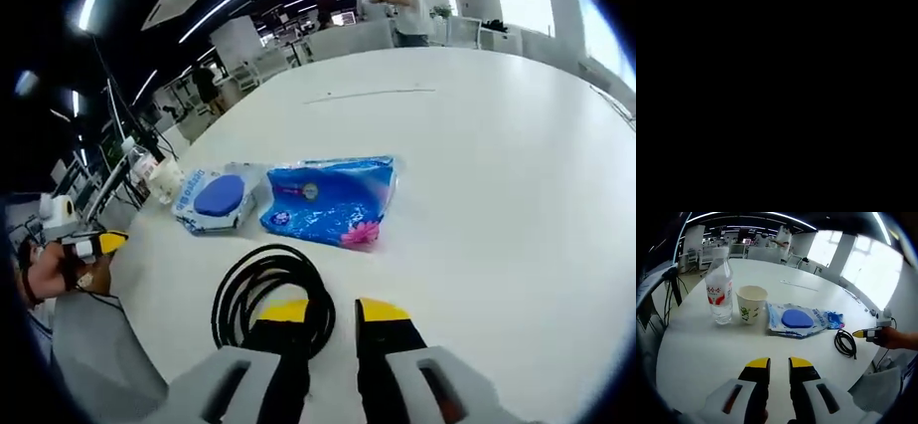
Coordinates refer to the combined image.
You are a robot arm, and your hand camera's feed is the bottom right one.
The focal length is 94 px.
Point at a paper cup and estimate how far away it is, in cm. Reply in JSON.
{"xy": [750, 303], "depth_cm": 18.3}
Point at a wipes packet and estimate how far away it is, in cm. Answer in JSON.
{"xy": [792, 319], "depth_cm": 27.8}
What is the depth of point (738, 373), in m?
0.139
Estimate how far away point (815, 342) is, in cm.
25.1
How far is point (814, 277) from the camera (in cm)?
94.3
